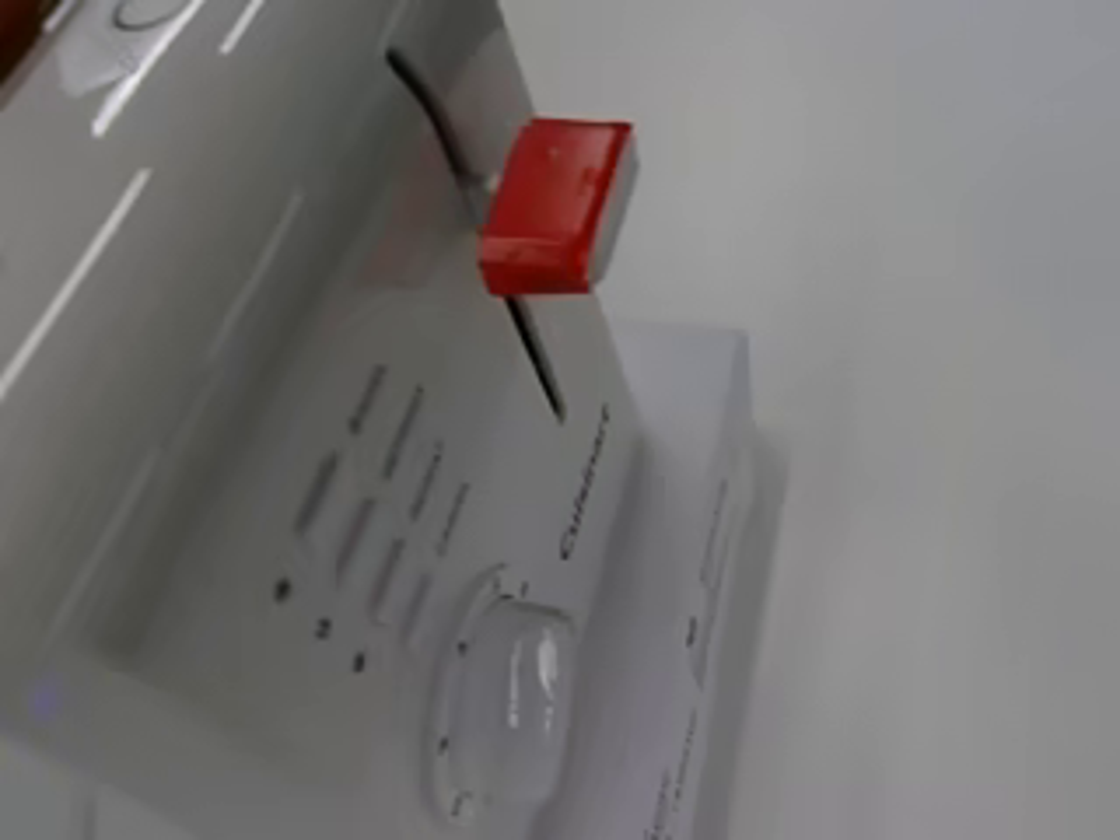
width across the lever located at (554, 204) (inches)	0.8
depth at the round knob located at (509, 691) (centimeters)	21.6
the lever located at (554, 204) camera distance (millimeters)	176
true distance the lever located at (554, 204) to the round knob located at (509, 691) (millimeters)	100
